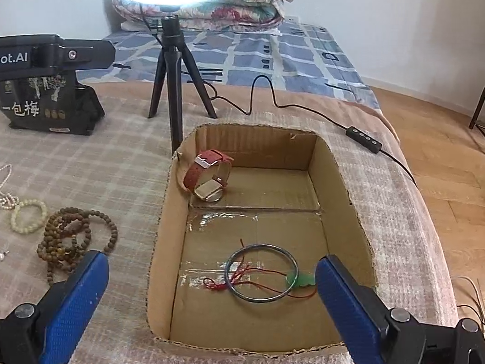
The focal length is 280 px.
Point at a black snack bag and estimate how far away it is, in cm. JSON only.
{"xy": [58, 103], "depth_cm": 42.0}
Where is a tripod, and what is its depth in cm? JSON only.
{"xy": [175, 51], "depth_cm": 36.4}
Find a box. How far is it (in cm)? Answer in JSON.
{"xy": [284, 196], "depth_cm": 33.3}
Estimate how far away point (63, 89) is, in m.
0.406
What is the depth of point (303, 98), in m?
0.548
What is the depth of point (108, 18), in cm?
107.9
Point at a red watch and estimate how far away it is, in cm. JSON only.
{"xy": [195, 182], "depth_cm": 29.1}
